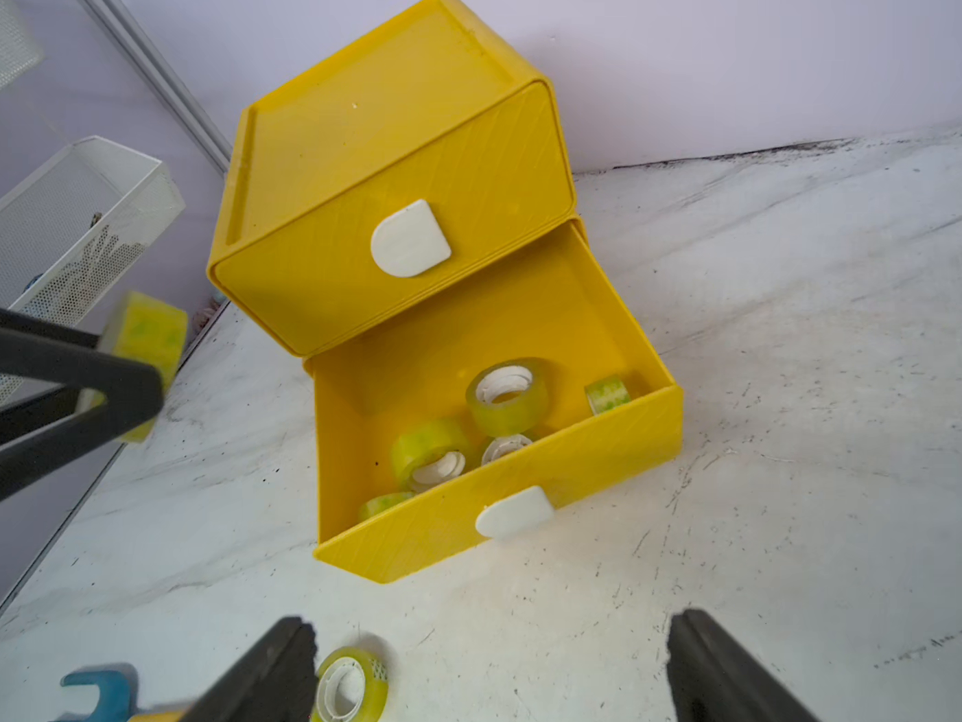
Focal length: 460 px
<question>For the TCP to reach the yellow-green tape roll located at column 350, row 677, what translation is needed in the TCP frame (centimeters)? Use signs: + is right and down and forward.</question>
<answer>-9.5, +22.9, +13.5</answer>
<question>As the gripper's camera sees it, which way, up or down, to aim at the matt yellow plastic drawer located at column 401, row 248?</question>
<answer>up</answer>
<question>Give the distance from the end effector fingertips to the bottom drawer located at column 538, row 305. Report lengths in centimeters.</question>
<answer>25.4</answer>
<question>Which way to the matt yellow plastic drawer located at column 401, row 248 from the tool tip, left or right?</question>
<answer>left</answer>
<question>If the end effector travels 41 centimetres straight along where it's pointed, does it stop short of the matt yellow plastic drawer located at column 401, row 248? Reply YES or NO.</question>
<answer>NO</answer>
